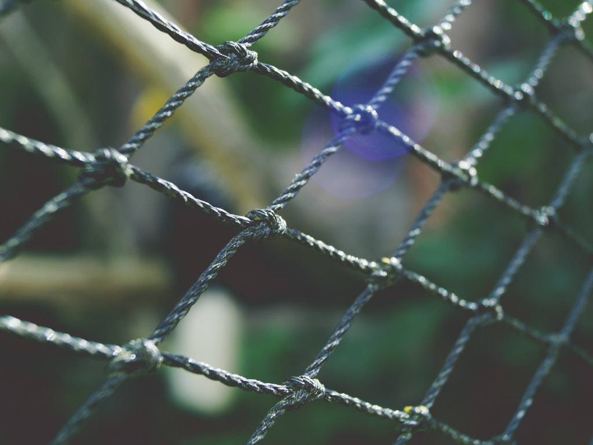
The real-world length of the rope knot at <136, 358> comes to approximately 1.1 centimetres.
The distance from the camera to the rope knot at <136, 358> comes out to 16.1 centimetres.
